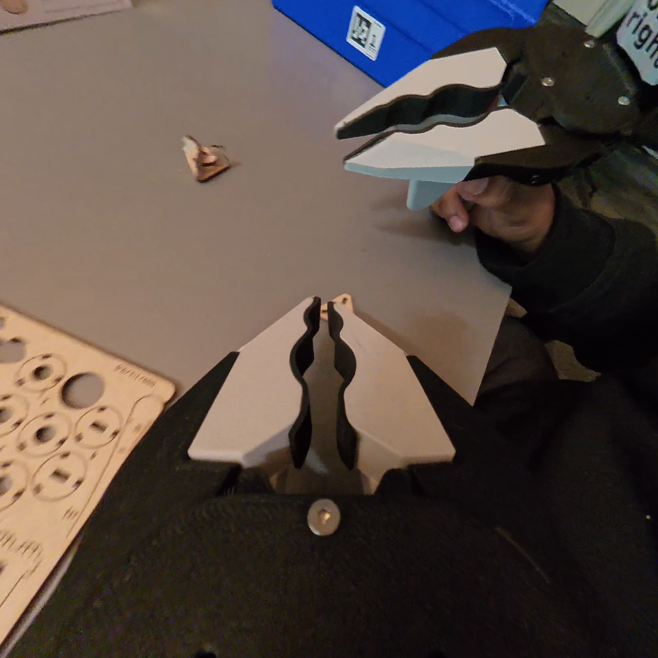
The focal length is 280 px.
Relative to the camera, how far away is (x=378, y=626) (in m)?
0.039

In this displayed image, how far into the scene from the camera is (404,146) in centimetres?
13.9

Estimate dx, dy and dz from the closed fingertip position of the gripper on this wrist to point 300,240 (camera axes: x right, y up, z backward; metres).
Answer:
(-0.022, 0.052, -0.055)

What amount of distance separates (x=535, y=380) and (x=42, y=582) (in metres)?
0.336

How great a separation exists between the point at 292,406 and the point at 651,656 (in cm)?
17.5

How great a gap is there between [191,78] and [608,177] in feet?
10.591

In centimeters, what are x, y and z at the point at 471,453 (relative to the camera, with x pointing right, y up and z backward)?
(3.3, -2.9, -6.5)

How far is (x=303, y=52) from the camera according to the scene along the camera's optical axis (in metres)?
0.320

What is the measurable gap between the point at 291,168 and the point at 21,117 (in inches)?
7.05

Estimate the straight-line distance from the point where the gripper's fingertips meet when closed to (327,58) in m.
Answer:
0.355

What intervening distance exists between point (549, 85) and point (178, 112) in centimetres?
25.6

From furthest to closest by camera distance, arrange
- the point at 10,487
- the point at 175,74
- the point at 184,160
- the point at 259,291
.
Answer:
the point at 175,74
the point at 184,160
the point at 259,291
the point at 10,487

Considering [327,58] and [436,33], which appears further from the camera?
[327,58]

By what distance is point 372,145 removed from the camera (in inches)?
5.53

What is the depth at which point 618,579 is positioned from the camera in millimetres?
124

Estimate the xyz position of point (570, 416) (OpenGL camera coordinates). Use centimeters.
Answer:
(16.5, -6.0, -18.9)

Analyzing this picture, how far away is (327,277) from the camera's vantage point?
0.657 ft

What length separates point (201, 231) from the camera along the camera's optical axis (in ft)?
0.611

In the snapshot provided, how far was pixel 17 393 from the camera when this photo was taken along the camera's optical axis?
0.405 feet

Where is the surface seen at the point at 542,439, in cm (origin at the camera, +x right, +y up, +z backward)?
(14.2, -7.4, -18.3)

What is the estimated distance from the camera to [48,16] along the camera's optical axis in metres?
0.221

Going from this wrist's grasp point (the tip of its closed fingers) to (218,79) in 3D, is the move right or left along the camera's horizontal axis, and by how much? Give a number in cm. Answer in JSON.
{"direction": "left", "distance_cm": 10.3}

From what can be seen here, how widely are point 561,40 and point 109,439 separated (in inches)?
12.25

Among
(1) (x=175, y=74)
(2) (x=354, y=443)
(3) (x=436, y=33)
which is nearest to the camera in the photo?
(2) (x=354, y=443)

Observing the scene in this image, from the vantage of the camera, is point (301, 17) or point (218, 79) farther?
point (301, 17)

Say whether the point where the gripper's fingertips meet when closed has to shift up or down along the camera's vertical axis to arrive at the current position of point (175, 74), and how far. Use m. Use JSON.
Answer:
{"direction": "up", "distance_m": 0.209}

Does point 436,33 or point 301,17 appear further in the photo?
point 301,17
